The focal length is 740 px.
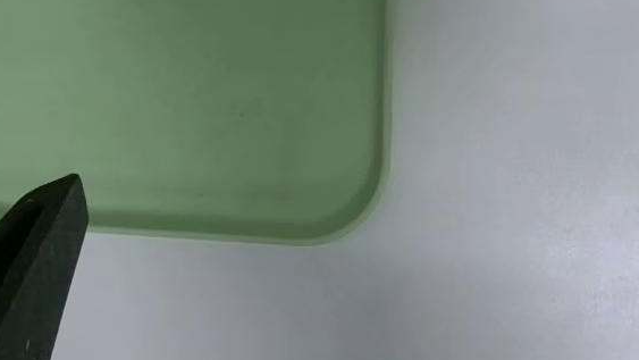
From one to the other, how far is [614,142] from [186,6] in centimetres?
17.1

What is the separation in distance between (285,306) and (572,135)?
5.13 inches

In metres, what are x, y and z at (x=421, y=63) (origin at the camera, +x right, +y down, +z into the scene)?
(0.038, -0.043, 0.284)

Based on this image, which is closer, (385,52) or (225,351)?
(385,52)

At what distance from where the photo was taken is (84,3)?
1.002ft

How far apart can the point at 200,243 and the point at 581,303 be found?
0.154 m

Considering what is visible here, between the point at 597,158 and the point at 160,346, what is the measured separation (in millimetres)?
195

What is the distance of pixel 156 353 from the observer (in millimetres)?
320

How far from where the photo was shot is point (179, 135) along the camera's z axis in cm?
30.4

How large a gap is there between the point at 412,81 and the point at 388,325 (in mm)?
97

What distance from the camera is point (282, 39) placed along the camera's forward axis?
291 millimetres

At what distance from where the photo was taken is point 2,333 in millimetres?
90

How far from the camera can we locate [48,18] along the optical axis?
1.014 feet

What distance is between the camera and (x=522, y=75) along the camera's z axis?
0.277 metres

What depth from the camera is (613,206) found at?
0.904ft

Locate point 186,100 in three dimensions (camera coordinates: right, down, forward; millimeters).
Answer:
(-54, -32, 301)

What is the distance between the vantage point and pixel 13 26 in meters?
0.313

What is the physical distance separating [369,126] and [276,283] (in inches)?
2.95

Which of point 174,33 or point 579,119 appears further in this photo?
point 174,33

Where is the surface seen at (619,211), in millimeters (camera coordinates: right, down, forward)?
(110, 12, 275)

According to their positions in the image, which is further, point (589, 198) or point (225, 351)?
point (225, 351)
